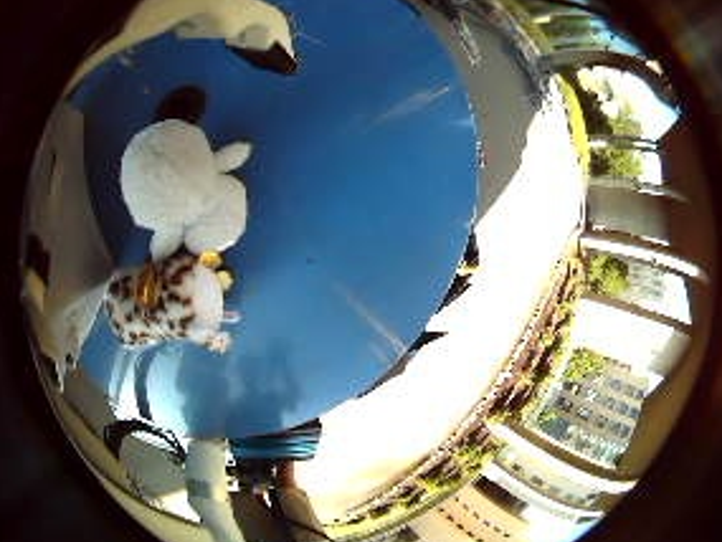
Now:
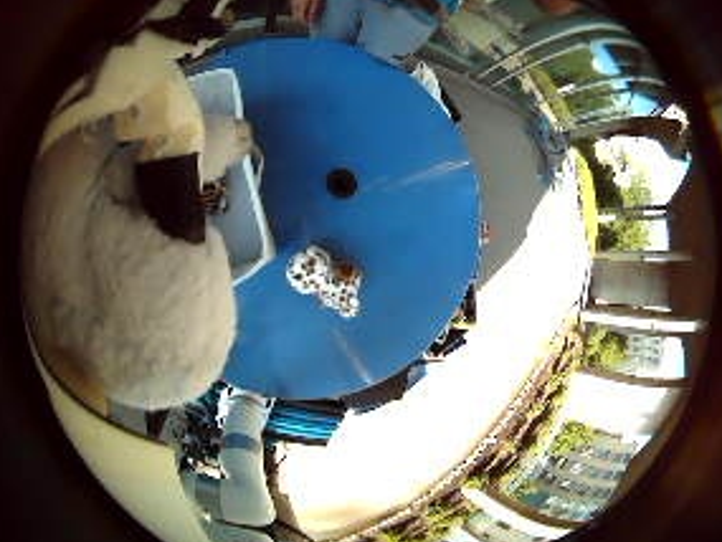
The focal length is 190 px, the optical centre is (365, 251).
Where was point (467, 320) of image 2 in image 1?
[470, 263]
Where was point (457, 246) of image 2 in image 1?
[443, 170]
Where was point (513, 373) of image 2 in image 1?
[521, 307]
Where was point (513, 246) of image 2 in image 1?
[509, 173]
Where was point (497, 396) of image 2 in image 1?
[508, 332]
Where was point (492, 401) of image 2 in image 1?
[504, 338]
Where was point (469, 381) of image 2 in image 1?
[478, 322]
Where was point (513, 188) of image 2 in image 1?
[501, 108]
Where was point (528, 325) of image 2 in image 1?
[531, 256]
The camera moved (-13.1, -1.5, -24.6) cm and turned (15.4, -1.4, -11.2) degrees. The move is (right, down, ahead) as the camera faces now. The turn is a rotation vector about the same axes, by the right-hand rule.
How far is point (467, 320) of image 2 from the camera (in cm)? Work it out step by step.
Match in image 1: (470, 263)
Lens distortion: too large to triangulate
Depth by eye ~ 128.6 cm
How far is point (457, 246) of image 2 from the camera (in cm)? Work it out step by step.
Match in image 1: (443, 170)
Lens distortion: too large to triangulate
Depth by eye ~ 58.1 cm
